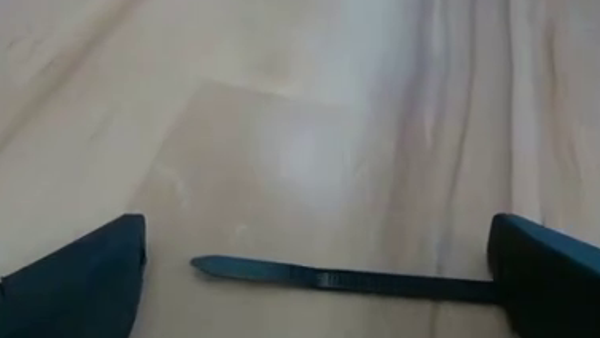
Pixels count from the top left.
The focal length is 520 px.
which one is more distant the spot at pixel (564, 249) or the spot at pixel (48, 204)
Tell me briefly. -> The spot at pixel (48, 204) is further away.
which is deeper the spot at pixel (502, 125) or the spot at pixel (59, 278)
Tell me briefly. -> The spot at pixel (502, 125).
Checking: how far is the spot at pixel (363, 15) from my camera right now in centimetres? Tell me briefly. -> About 16 cm.
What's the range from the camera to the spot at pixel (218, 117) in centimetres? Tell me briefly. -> That's 13 cm.
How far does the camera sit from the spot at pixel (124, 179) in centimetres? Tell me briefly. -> Roughly 12 cm from the viewpoint.
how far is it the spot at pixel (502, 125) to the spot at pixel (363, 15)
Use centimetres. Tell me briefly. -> That's roughly 6 cm.
